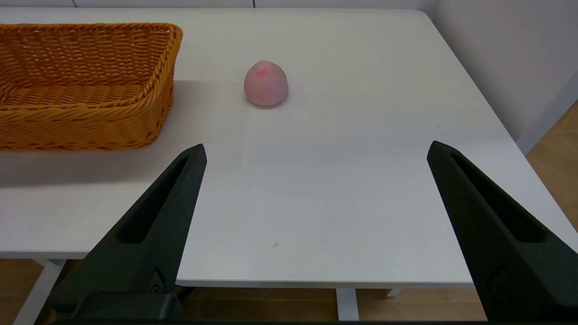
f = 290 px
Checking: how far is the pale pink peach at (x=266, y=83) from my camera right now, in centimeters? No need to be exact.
Roughly 38 centimeters
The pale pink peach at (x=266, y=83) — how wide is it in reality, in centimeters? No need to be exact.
Roughly 6 centimeters
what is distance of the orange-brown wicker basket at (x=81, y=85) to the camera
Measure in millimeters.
Roughly 441 millimeters
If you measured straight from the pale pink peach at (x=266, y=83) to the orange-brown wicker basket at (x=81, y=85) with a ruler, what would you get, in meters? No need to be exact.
Roughly 0.29 meters
